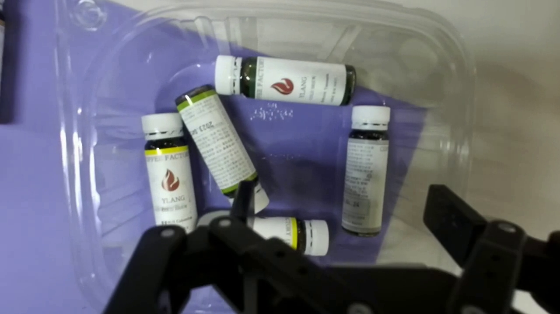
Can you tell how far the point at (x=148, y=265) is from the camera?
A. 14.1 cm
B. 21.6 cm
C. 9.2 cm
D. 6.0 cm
C
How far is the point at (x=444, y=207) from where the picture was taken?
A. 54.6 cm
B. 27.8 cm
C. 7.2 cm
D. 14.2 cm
D
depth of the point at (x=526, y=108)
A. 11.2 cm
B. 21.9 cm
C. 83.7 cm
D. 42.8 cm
B
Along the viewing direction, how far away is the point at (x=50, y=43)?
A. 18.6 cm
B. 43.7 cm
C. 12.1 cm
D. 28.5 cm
A
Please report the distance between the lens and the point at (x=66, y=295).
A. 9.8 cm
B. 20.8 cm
B
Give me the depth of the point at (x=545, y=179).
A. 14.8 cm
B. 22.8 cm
B
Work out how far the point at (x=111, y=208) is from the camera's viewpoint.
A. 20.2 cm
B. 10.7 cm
A
